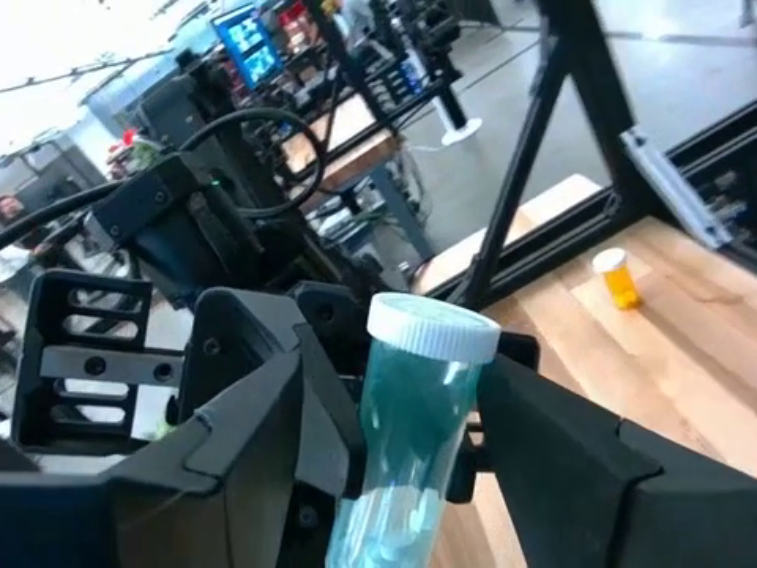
### First claim: the yellow medicine bottle located at (611, 259) is closer to the camera than the green translucent medicine bottle located at (436, 340). Second claim: the green translucent medicine bottle located at (436, 340) is closer to the camera than the yellow medicine bottle located at (611, 259). Which should be accepted, the first claim or the second claim?
1) the first claim 2) the second claim
2

### To swap the green translucent medicine bottle located at (436, 340) and the yellow medicine bottle located at (611, 259), which way should someone at the camera slide the yellow medicine bottle located at (611, 259), left or right?
1) right 2) left
2

### Pick the item nearer the photo's left edge: the yellow medicine bottle located at (611, 259) or the green translucent medicine bottle located at (436, 340)?
1) the yellow medicine bottle 2) the green translucent medicine bottle
2

### In a depth map from this camera where larger values mean farther, would the green translucent medicine bottle located at (436, 340) have a larger value than the yellow medicine bottle located at (611, 259)?
1) yes 2) no
2

